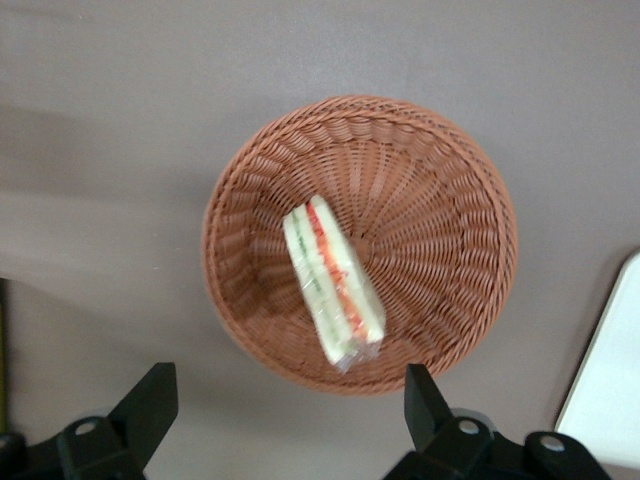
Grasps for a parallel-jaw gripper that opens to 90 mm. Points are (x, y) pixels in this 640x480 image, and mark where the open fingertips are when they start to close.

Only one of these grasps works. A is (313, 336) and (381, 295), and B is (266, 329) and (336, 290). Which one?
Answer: A

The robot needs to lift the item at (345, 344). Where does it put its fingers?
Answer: [[294, 300], [367, 263]]

